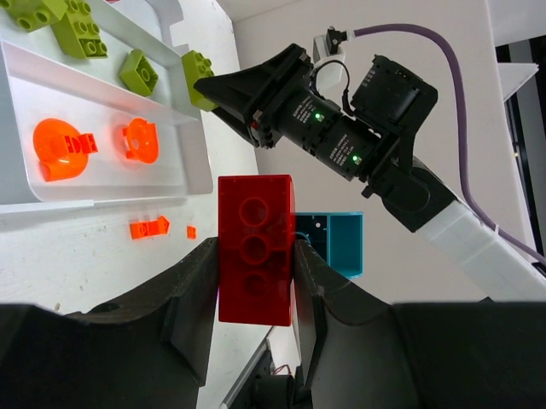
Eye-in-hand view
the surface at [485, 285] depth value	371 millimeters
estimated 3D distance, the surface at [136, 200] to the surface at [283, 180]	216 millimeters
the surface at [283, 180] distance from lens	141 millimeters
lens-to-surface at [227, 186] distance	144 millimeters
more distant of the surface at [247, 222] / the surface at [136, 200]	the surface at [136, 200]
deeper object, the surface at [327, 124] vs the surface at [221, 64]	the surface at [221, 64]
